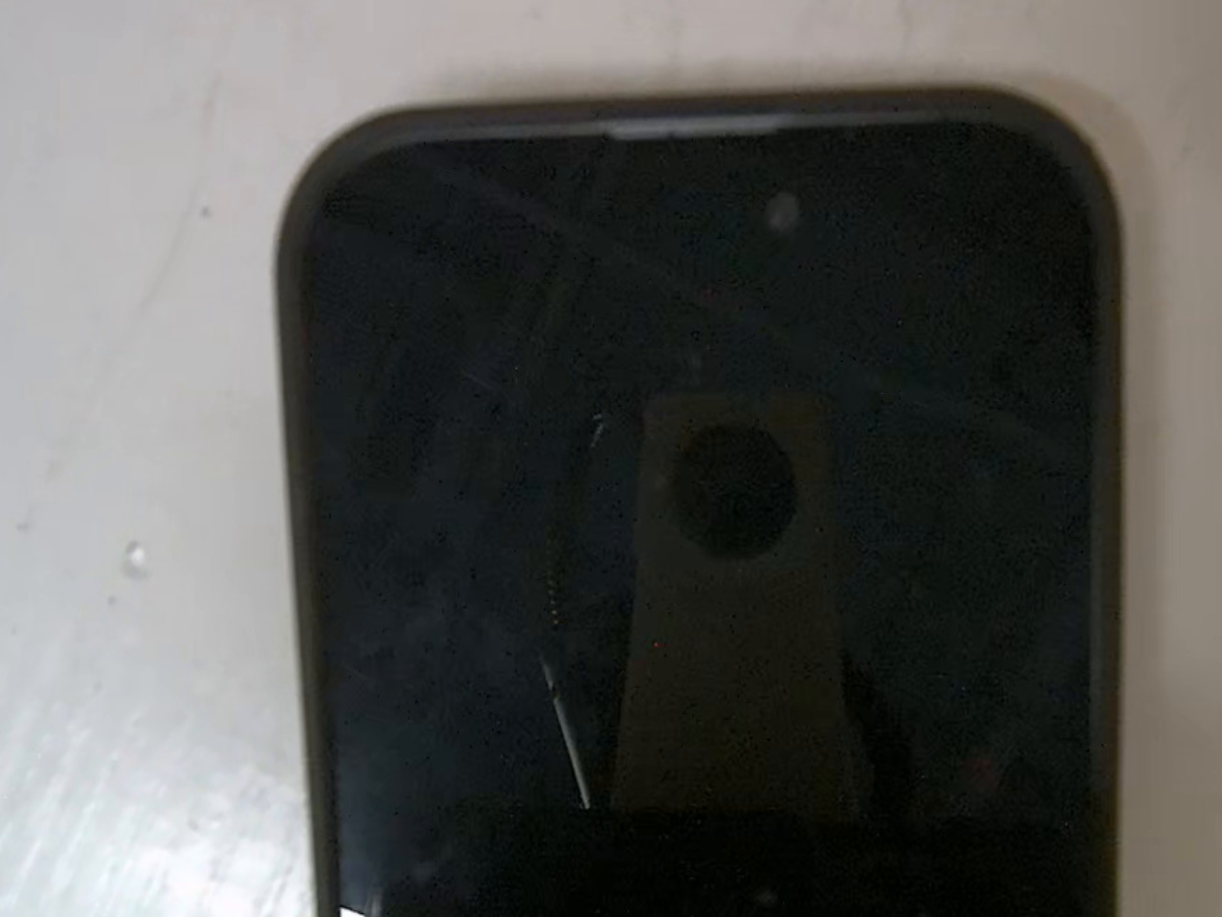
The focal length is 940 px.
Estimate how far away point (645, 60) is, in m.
0.09
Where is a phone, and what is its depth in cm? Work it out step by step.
Pixel: (712, 675)
Edge pixels: (311, 784), (1113, 758)
Span in pixels = √((1113 - 311)² + (784 - 758)²) = 802 px
True span ≈ 7.5 cm
Distance = focal length · true span / span in pixels = 940 · 7.5 / 802 = 8.8 cm
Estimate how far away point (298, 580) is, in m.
0.09
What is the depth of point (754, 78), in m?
0.09
